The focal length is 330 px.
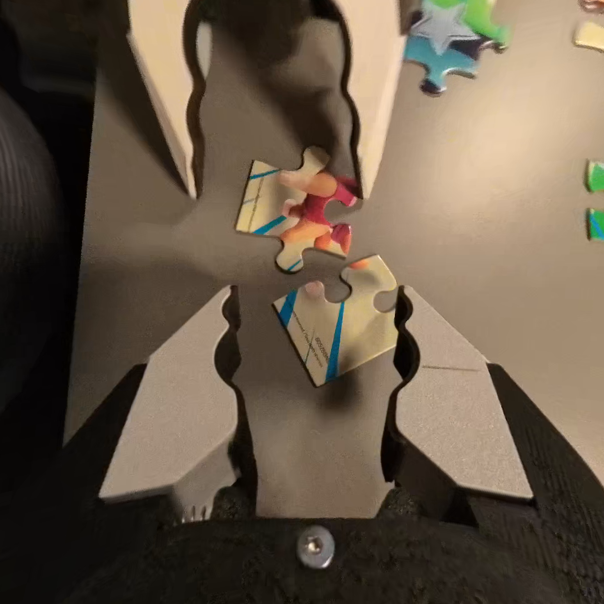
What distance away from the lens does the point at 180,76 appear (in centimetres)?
13.7

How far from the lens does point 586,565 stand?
0.154 ft

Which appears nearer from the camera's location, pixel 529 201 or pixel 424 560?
pixel 424 560

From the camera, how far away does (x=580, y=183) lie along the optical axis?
0.170m

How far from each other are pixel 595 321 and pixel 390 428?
0.499 feet

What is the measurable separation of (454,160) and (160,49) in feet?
0.468

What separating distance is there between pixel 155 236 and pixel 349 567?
6.61 inches

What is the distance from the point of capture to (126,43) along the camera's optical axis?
0.198 meters

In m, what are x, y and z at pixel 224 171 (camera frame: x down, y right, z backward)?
(-0.068, -0.039, -0.180)

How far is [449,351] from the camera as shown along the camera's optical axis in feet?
0.303

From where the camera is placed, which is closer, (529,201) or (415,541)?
(415,541)

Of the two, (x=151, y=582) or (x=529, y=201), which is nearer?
(x=151, y=582)

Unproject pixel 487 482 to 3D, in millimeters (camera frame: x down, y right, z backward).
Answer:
(34, 35, -59)

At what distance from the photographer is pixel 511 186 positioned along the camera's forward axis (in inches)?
6.72

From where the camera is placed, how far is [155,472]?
65mm

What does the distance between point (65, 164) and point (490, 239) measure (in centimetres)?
34.2

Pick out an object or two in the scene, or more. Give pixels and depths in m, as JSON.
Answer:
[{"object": "star", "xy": [453, 34], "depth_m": 0.190}]

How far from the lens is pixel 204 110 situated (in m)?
0.188
